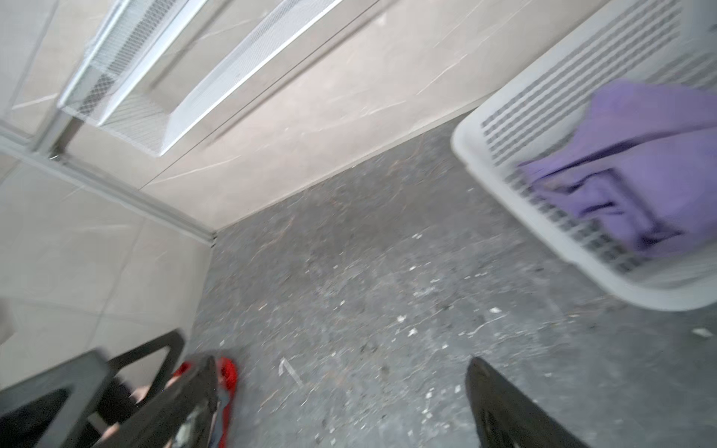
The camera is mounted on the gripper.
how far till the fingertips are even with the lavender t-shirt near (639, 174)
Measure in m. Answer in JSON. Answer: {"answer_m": 0.173}
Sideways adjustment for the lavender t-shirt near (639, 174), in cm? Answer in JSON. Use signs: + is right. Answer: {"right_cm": 29.0}
